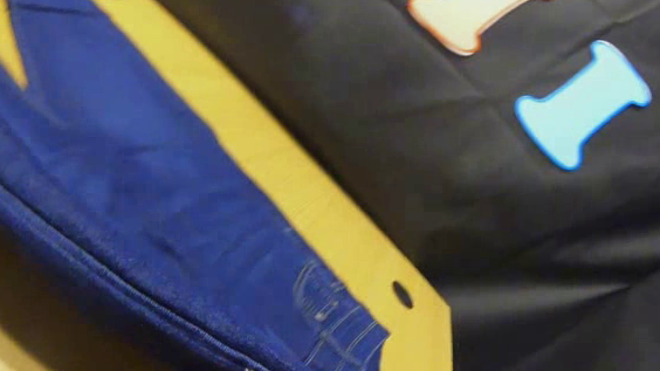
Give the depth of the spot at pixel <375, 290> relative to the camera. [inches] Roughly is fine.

20 inches

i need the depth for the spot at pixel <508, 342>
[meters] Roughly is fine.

0.73 meters

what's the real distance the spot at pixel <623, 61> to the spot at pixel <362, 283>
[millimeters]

666 millimeters

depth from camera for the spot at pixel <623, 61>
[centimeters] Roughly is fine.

51 centimeters

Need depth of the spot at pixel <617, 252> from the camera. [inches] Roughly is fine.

25 inches

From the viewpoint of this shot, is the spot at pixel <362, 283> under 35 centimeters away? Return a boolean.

false

